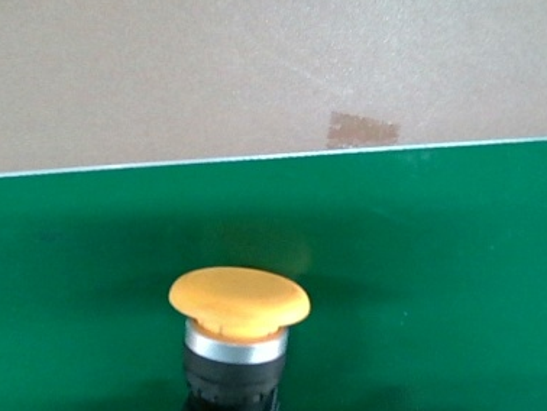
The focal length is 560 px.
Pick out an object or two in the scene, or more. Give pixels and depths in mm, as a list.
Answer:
- yellow button (238,375): 149 mm
- dark-green belt (508,258): 168 mm

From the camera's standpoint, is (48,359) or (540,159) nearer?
(540,159)

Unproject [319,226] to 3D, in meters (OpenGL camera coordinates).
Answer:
(0.014, -0.007, -0.172)

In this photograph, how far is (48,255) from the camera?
0.591 ft

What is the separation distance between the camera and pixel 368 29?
0.758ft

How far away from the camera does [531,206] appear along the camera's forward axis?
165mm

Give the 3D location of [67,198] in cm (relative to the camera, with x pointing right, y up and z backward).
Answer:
(-6.3, 0.2, -17.8)

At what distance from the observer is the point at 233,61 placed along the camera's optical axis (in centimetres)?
23.8

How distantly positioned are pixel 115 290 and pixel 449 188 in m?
0.109

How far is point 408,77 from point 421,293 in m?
0.102

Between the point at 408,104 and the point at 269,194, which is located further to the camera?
the point at 408,104

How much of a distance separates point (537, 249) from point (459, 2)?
0.114 meters

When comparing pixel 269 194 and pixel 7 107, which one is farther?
pixel 7 107

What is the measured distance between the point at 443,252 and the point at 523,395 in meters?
0.055

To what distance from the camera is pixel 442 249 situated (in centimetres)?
16.9

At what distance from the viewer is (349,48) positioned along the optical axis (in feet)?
0.764

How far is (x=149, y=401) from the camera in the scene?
183 mm

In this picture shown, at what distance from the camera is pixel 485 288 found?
16.9 cm
